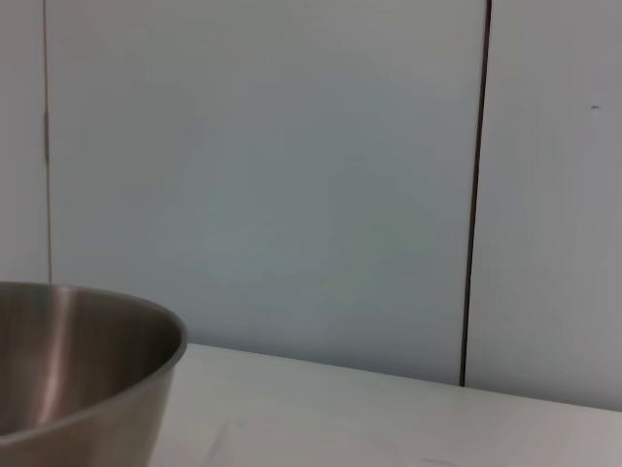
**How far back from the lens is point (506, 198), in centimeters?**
43.0 cm

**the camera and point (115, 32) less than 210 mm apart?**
no

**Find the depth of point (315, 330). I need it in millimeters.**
498 mm

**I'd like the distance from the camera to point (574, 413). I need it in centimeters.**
41.3 cm

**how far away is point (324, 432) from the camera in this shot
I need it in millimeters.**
374 mm

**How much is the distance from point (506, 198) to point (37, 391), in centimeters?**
32.7 cm

